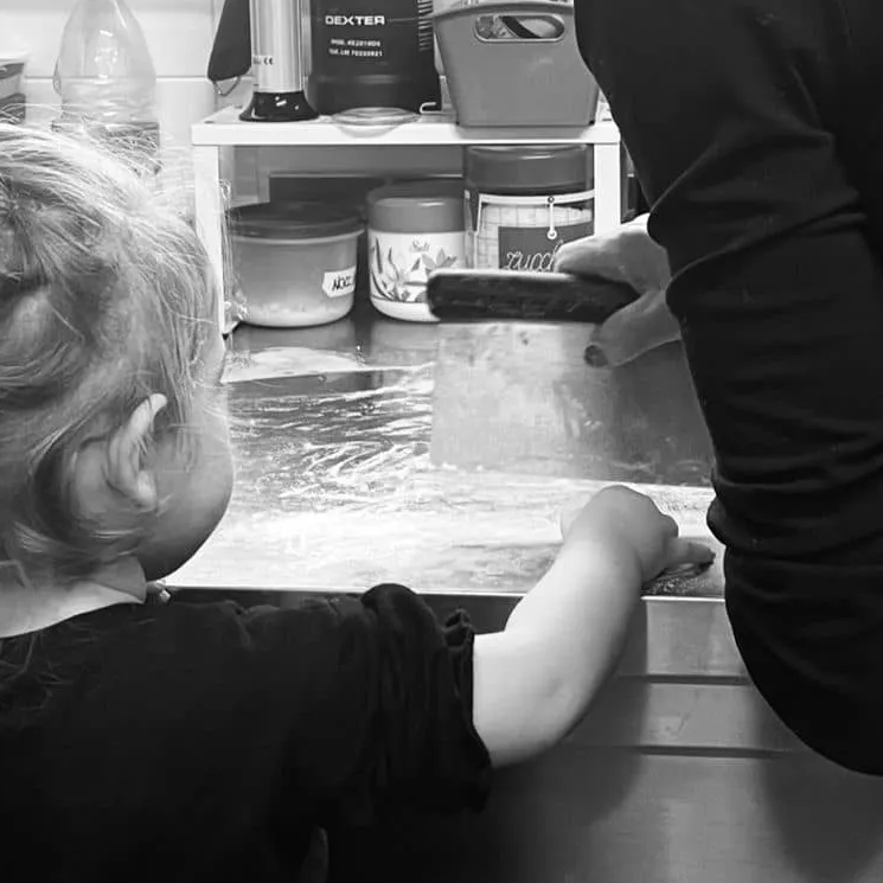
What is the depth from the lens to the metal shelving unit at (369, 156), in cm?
174.6
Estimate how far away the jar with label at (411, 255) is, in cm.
184.1
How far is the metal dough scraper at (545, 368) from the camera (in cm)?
131.0
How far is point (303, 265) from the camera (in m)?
1.855
